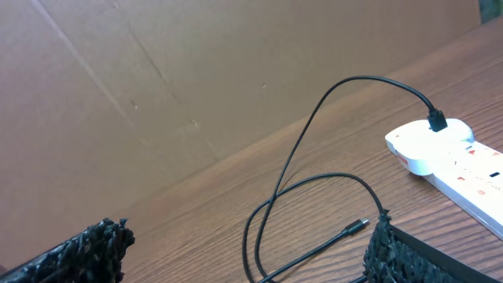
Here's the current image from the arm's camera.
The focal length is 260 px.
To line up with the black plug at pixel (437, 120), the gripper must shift right.
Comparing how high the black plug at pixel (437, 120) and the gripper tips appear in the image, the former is higher.
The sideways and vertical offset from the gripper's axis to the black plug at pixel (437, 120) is 19.9 centimetres right and 2.1 centimetres down.
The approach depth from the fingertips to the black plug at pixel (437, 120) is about 18.3 centimetres.
